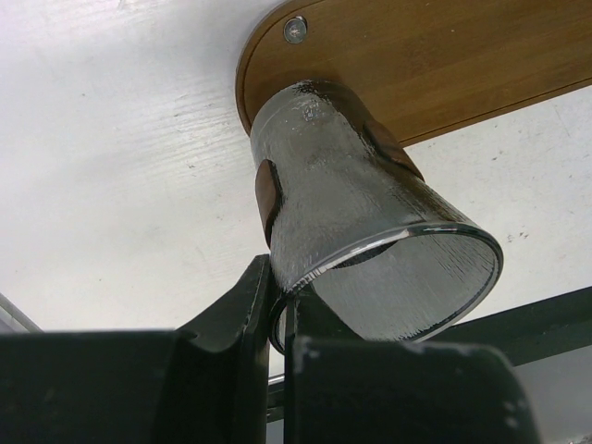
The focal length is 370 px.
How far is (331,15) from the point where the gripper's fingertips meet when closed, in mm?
131

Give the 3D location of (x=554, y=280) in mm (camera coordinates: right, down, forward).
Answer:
(289, 61, 399)

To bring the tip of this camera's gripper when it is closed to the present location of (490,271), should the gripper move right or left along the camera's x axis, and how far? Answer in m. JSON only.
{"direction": "right", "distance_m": 0.073}

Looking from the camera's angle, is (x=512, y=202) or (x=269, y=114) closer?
(x=269, y=114)

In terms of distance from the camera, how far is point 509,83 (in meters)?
0.222

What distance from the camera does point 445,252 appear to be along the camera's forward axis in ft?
0.463

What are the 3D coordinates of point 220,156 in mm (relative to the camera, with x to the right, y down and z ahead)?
(-50, -47, 247)

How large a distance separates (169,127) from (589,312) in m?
0.524

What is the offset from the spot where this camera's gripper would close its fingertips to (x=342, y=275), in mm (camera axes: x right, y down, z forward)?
(27, 5, 14)

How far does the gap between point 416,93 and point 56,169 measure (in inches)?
9.14

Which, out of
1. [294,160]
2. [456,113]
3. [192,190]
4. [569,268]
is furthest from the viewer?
[569,268]

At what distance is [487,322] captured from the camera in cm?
42.5

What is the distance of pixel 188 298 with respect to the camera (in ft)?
1.060

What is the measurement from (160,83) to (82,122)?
2.13 inches

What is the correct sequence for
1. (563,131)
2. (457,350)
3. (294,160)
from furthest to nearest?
(563,131) → (294,160) → (457,350)

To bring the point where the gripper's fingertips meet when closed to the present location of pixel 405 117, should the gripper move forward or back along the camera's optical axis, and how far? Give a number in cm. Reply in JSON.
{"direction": "forward", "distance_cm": 7.5}

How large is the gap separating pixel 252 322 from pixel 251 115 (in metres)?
0.150

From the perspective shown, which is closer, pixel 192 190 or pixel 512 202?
pixel 192 190

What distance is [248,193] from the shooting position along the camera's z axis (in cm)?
26.9

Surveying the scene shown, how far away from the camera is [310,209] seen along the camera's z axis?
0.116 m

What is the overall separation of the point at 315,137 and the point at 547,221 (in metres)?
0.303

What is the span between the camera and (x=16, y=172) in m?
0.230

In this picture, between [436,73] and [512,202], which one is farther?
[512,202]

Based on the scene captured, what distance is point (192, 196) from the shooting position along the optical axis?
0.860ft

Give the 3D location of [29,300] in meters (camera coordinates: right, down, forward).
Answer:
(-0.217, 0.061, 0.294)

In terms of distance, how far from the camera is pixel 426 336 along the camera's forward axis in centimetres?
14.5

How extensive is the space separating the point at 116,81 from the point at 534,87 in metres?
0.255
